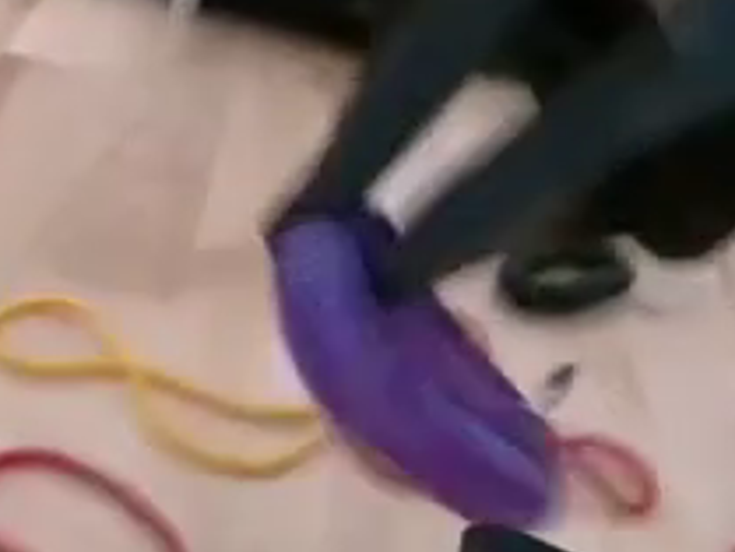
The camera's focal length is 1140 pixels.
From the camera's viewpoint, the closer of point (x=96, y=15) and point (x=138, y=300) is point (x=138, y=300).
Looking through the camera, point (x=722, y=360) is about 0.392 metres away.
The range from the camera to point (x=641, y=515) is 0.304 metres.
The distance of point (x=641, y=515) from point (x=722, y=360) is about 0.103 metres.
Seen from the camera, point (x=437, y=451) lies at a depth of 0.135 metres.
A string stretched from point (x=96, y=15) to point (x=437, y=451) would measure 0.408 metres.
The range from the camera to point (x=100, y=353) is 0.289 metres.
